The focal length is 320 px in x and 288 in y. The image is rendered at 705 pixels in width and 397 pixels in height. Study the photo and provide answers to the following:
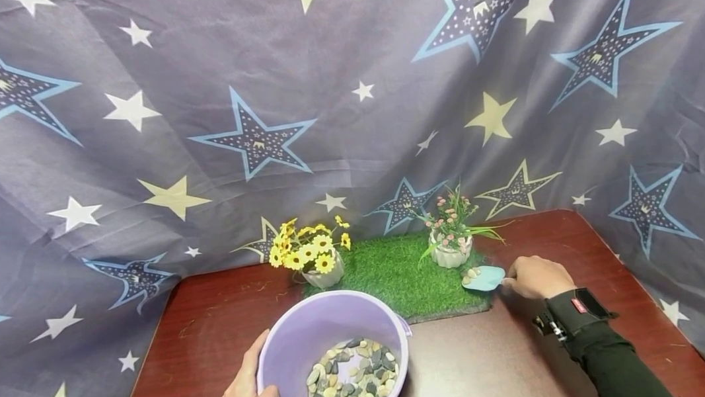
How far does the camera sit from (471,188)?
0.665m

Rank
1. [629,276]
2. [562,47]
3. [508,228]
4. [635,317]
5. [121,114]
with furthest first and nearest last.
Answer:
1. [508,228]
2. [629,276]
3. [635,317]
4. [121,114]
5. [562,47]

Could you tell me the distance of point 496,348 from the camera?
0.557m

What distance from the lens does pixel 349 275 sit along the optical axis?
71.9cm

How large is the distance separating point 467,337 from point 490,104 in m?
0.474

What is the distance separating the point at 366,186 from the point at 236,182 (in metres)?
0.240

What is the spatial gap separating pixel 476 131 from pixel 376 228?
325mm

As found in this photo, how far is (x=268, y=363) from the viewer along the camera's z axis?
1.527 feet

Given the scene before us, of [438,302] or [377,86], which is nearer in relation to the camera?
[377,86]

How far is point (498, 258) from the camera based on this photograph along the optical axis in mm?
679

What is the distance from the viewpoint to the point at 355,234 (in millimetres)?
756

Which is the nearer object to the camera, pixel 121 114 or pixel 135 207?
pixel 121 114

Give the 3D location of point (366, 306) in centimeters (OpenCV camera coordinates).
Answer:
(2.2, 18.9, 50.8)

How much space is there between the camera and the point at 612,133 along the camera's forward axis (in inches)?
22.06

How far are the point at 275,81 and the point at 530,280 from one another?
50.1cm

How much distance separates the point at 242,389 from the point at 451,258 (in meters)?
0.437

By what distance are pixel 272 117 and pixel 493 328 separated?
569 mm

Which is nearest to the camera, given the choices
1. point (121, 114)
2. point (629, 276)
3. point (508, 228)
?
point (121, 114)

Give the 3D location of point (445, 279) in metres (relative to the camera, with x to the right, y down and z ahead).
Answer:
(0.199, 0.193, 0.669)

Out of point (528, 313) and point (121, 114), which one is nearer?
point (121, 114)

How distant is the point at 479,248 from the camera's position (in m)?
0.713

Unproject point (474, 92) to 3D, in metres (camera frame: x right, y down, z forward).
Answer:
(0.201, -0.194, 0.519)

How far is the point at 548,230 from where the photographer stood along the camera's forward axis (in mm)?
718
